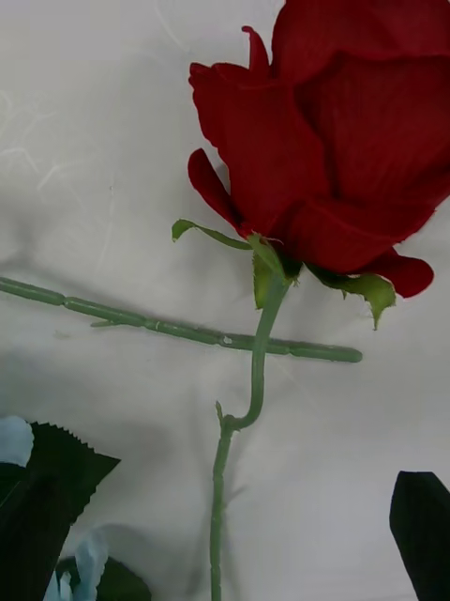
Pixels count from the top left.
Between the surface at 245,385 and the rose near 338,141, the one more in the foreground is the rose near 338,141.
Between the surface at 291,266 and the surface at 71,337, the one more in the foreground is the surface at 291,266.
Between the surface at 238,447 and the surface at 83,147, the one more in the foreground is the surface at 83,147.
